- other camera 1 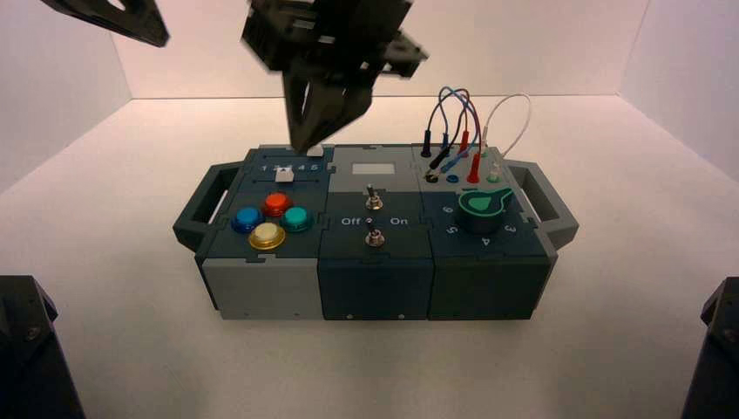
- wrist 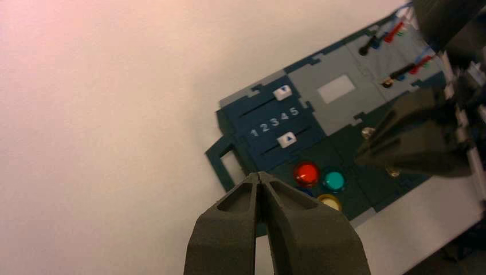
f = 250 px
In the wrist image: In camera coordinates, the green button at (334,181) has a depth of thirty-one centimetres.
